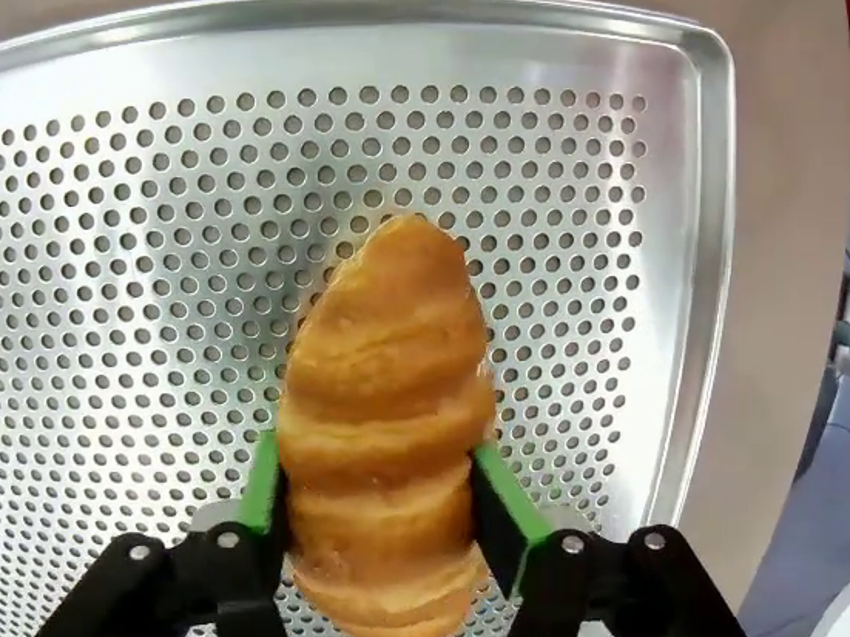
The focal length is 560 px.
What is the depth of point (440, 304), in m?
0.122
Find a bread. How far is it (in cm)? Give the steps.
Location: (386, 407)
Edges: (278, 427), (481, 438)
Size in the image = √((481 − 278)² + (438 − 427)²) = 203 px
Physical size ≈ 4.7 cm
Depth = focal length × physical size ÷ size in the image = 560 × 4.7 ÷ 203 = 13.0 cm
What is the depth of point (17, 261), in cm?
14.4
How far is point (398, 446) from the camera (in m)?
0.117
